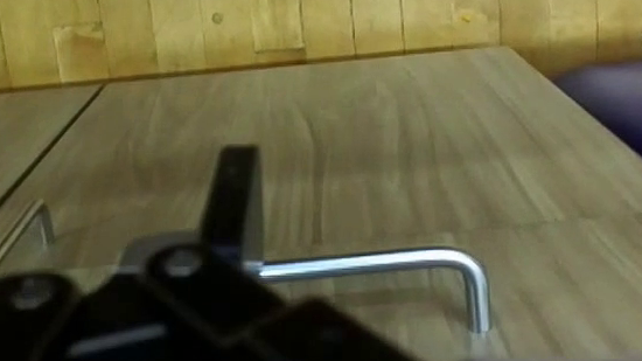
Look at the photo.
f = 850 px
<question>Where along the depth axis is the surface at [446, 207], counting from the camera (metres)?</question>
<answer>0.518</answer>
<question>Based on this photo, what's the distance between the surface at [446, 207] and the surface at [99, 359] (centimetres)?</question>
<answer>42.3</answer>
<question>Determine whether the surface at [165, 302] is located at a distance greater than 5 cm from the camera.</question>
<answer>yes</answer>
